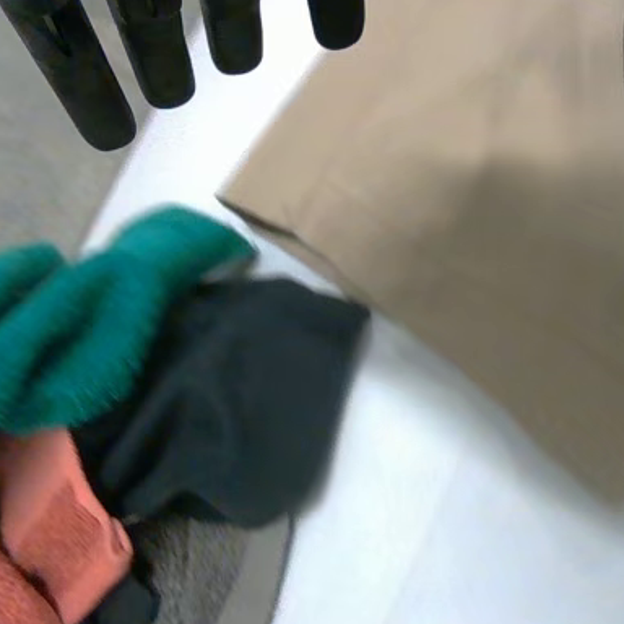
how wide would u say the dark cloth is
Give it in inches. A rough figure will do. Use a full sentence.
The real-world width of the dark cloth is close to 3 inches.
